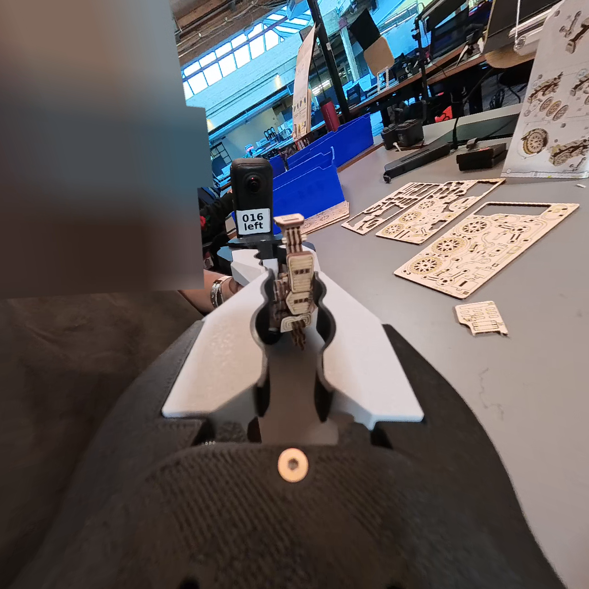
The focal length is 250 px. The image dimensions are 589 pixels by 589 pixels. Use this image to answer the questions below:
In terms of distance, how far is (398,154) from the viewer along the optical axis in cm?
70.5

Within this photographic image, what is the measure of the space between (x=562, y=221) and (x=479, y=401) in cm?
21.9

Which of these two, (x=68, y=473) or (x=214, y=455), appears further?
(x=68, y=473)

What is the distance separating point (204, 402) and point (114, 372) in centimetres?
20.4

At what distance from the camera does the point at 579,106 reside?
0.864ft

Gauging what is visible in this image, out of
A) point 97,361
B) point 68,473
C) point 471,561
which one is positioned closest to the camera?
point 471,561

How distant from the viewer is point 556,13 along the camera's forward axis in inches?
10.08

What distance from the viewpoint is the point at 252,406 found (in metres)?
0.07

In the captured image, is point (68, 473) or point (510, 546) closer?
point (510, 546)

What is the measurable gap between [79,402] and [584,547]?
0.958 ft

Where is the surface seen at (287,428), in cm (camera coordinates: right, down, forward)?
(-0.6, 11.7, 21.5)

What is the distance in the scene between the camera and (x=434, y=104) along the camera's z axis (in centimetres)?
212.9

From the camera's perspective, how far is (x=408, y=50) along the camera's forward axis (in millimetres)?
4637

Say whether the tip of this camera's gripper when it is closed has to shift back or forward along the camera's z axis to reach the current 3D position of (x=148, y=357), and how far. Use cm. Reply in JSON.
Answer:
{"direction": "forward", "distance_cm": 10.1}

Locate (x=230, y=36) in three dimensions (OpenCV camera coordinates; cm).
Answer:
(-123.3, -500.5, 478.5)

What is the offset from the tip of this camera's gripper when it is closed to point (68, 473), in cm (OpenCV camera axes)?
(-14.0, 12.5, 0.0)

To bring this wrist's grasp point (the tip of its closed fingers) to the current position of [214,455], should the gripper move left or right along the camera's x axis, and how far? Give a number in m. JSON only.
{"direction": "left", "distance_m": 0.017}

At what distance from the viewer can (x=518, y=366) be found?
16.9 centimetres

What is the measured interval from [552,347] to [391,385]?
178mm

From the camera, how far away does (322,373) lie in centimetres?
7.5

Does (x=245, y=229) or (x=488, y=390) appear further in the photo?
(x=245, y=229)

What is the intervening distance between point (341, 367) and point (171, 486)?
50 millimetres

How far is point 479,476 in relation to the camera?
0.05m

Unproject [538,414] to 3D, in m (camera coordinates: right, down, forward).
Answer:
(0.144, 0.071, 0.146)

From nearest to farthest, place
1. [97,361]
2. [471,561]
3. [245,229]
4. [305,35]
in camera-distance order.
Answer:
1. [471,561]
2. [97,361]
3. [245,229]
4. [305,35]

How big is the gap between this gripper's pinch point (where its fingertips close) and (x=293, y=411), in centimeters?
14.2

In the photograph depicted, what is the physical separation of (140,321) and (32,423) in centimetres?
13.1
